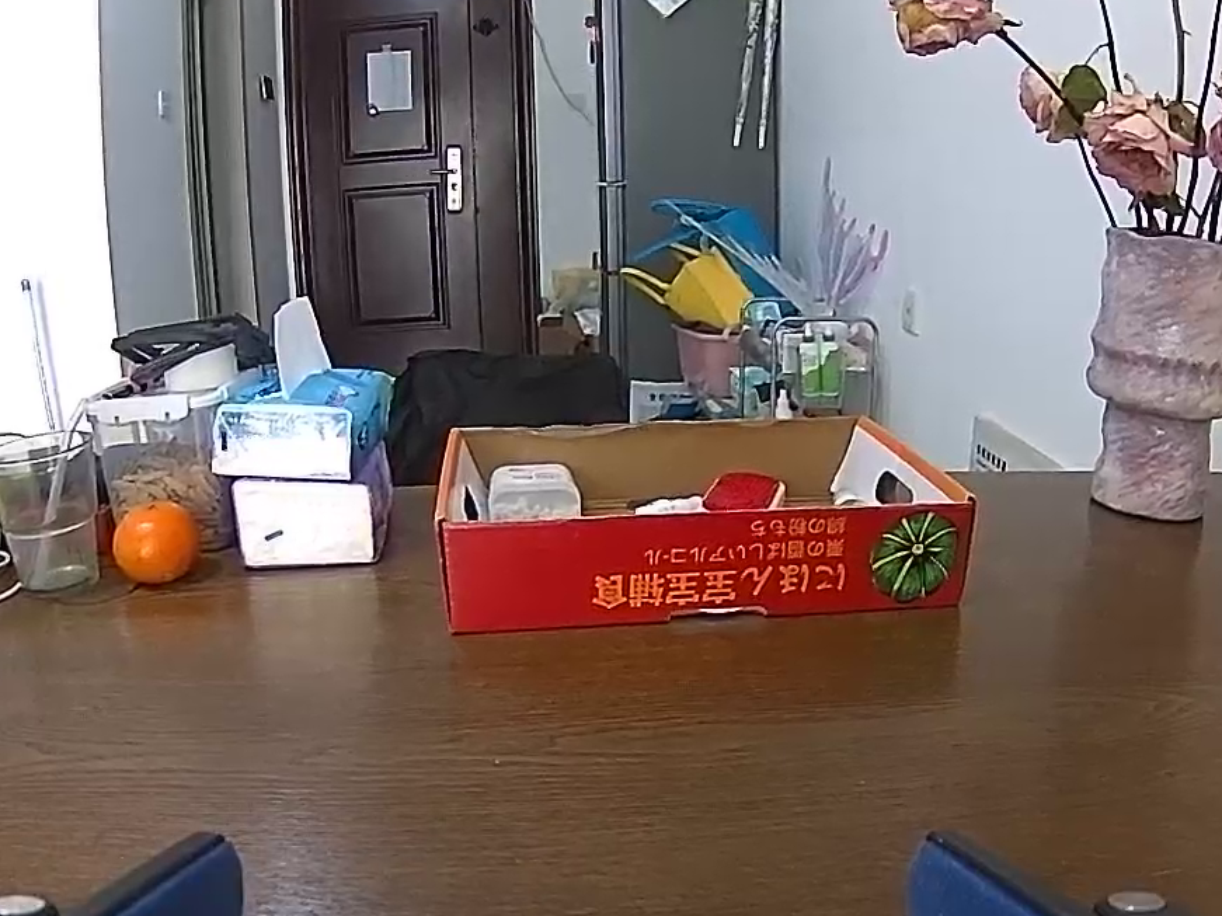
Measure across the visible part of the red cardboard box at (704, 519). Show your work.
Physical size ≈ 32.7 cm
Endpoints: (438, 532), (974, 506)
Apparent size = √((974 − 438)² + (532 − 506)²) = 537 px
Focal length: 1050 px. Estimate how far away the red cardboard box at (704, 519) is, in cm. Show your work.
Distance from the camera = focal length × physical size ÷ apparent size = 1050 × 32.7 ÷ 537 = 63.9 cm
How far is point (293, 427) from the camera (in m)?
0.703
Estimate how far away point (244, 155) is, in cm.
398.4
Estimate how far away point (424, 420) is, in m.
2.094
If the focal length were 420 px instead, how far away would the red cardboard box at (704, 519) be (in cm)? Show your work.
Distance from the camera = focal length × physical size ÷ apparent size = 420 × 32.7 ÷ 537 = 25.6 cm
